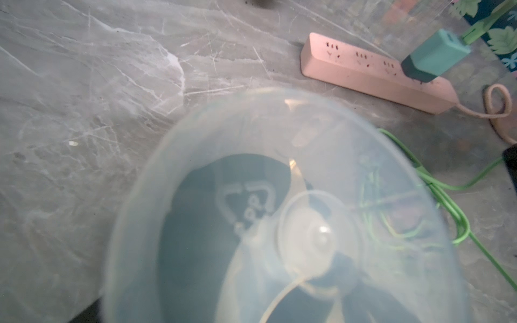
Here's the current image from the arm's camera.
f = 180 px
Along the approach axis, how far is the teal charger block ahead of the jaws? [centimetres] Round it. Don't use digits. Eighteen centimetres.
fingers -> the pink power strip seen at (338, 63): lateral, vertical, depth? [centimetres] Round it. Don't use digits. Eleven centimetres to the right, then nine centimetres up, then eighteen centimetres forward.
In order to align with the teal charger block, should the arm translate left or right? Right.
